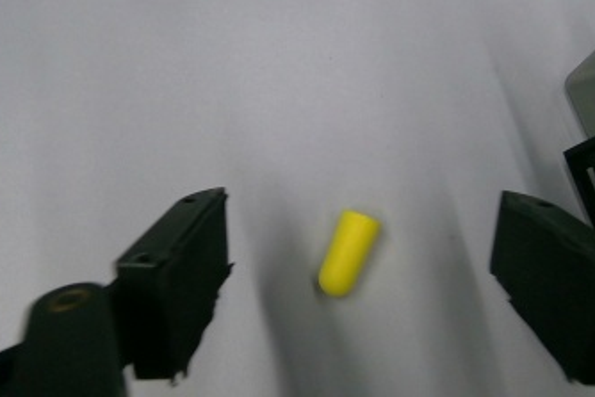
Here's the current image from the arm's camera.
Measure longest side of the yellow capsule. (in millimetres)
Roughly 24 millimetres
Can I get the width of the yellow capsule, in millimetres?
Roughly 11 millimetres
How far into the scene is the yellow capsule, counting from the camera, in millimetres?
Roughly 109 millimetres
